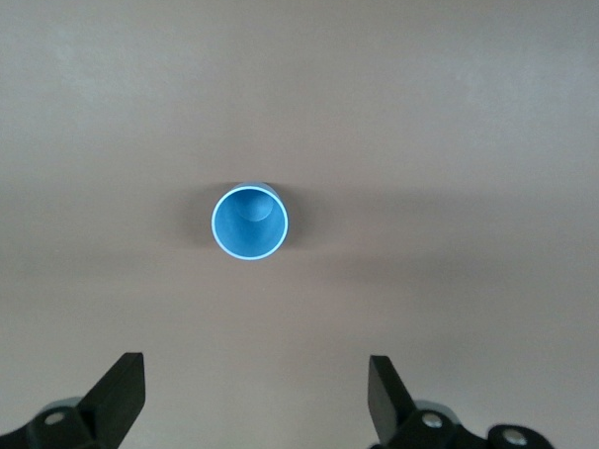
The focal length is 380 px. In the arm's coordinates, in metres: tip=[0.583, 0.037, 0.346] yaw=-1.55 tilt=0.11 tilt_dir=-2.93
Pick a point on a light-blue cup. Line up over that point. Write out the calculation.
Light-blue cup: at (250, 223)
Going straight down, the gripper lands at: (268, 210)
Gap right in the picture ≈ -0.023 m
Gap up in the picture ≈ -0.016 m
Picture right, in the arm's axes = (cos(yaw), sin(yaw)) = (cos(-1.55), sin(-1.55)) = (0.021, -1.000)
Picture up, in the arm's axes = (-sin(yaw), cos(yaw)) = (1.000, 0.021)
Move = gap right * picture right + gap up * picture up = -0.023 * (0.021, -1.000) + (-0.016) * (1.000, 0.021) = (-0.016, 0.023) m
New position = tip + move = (0.583, 0.037) + (-0.016, 0.023) = (0.567, 0.060) m
Distance to move = sqrt((-0.016)^2 + 0.023^2) = 0.028 m
Lined up before moving (within 0.02 m)? 0.028 >= 0.02, so no
